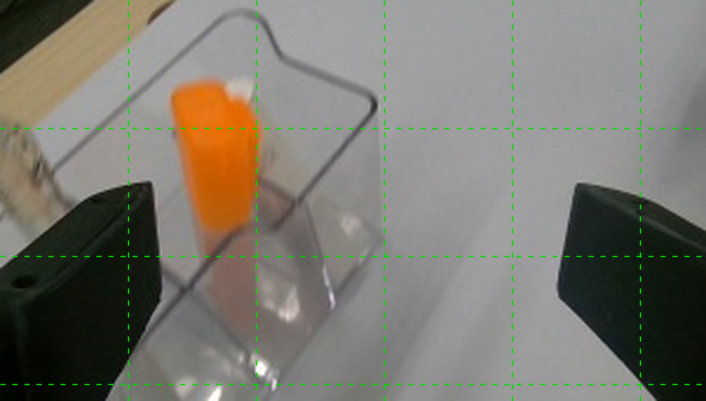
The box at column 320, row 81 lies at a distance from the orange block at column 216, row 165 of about 5.7 cm.
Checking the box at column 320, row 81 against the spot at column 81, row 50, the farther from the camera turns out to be the spot at column 81, row 50.
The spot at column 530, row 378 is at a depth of 19.8 cm.
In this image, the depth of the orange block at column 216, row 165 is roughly 13.4 cm.
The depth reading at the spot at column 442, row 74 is 29.1 cm.
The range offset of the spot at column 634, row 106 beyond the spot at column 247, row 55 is 8.4 cm.
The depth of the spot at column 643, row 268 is 8.4 cm.
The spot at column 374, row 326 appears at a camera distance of 21.4 cm.
